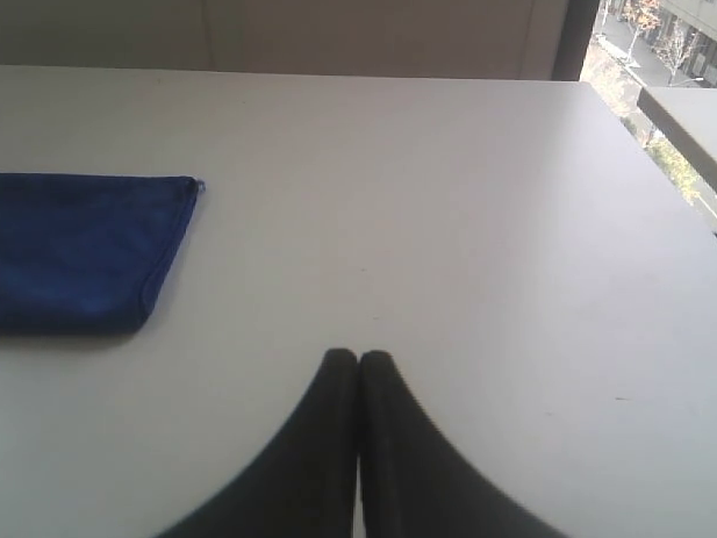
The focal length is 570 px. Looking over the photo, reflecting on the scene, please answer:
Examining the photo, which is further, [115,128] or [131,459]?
[115,128]

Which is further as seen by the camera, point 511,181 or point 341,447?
point 511,181

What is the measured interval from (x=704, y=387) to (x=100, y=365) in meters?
0.333

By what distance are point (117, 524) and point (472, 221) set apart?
0.311m

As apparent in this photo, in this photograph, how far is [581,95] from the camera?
2.178 ft

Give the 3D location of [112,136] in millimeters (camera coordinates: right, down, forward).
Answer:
(-235, -126, 543)

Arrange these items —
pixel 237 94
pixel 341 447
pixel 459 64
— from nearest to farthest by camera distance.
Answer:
pixel 341 447 → pixel 237 94 → pixel 459 64

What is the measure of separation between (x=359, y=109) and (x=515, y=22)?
53.6 cm

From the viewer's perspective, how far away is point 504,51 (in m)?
1.024

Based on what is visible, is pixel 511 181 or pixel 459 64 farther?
pixel 459 64

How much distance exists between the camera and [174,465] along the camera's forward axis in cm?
27.5

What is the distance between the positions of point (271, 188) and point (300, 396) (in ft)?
0.722

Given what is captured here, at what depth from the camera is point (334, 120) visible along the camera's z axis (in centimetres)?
59.0

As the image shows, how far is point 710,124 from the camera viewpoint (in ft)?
2.088

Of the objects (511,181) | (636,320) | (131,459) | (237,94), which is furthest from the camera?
(237,94)

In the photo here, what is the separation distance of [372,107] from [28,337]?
413 mm

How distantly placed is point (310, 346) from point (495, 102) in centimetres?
42.3

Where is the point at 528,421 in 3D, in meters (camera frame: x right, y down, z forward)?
(0.087, 0.078, 0.302)

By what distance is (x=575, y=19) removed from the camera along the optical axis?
3.247 ft

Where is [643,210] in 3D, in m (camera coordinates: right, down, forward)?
(0.231, -0.047, 0.468)

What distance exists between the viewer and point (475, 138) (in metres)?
0.565

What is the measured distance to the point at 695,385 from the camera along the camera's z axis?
325 mm

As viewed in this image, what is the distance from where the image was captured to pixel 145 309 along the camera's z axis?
0.348 meters
